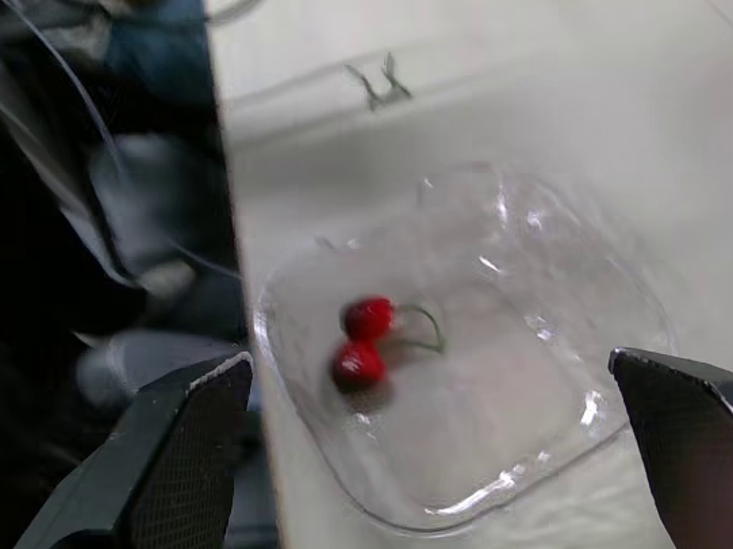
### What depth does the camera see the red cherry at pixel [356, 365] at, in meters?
Estimated at 0.295 meters.

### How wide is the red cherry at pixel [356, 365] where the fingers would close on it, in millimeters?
Maybe 29 millimeters.

